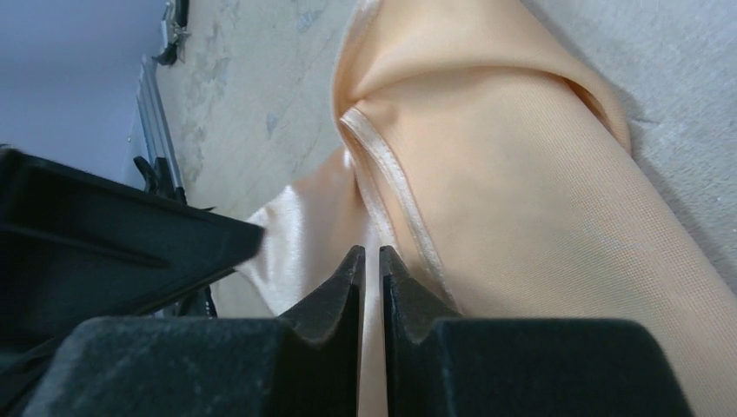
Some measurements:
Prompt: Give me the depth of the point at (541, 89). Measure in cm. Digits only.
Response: 10.8

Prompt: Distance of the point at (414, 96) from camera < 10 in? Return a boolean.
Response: true

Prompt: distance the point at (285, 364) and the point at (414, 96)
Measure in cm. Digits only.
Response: 12.5

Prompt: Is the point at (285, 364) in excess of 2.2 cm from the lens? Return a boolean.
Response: true

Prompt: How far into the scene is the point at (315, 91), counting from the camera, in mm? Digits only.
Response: 217

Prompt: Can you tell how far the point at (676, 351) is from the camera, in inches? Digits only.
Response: 3.4

